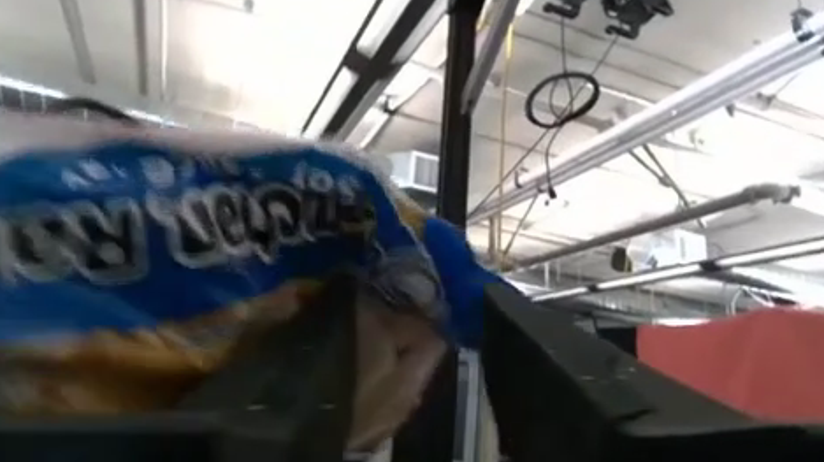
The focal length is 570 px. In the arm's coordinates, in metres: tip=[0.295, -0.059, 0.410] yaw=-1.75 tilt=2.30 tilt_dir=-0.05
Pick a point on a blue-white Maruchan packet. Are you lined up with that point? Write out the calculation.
Blue-white Maruchan packet: pixel (51, 266)
Spot straight below the gripper: (427, 310)
Error right in the image ~ -0.062 m
Error up in the image ~ -0.020 m, ignoring height (the point only appears above the landing spot because of the viewpoint)
Image right, in the arm's axes = (cos(yaw), sin(yaw)) = (cos(-1.75), sin(-1.75)) = (-0.178, -0.984)
Image up, in the arm's axes = (-sin(yaw), cos(yaw)) = (0.984, -0.178)
Move = error right * image right + error up * image up = -0.062 * (-0.178, -0.984) + (-0.020) * (0.984, -0.178) = (-0.009, 0.065) m
Goal = tip + move = (0.295, -0.059) + (-0.009, 0.065) = (0.286, 0.006) m
Length of the move = sqrt((-0.009)**2 + 0.065**2) = 0.066 m
Lined up (within 0.02 m)? 0.066 >= 0.02, so no
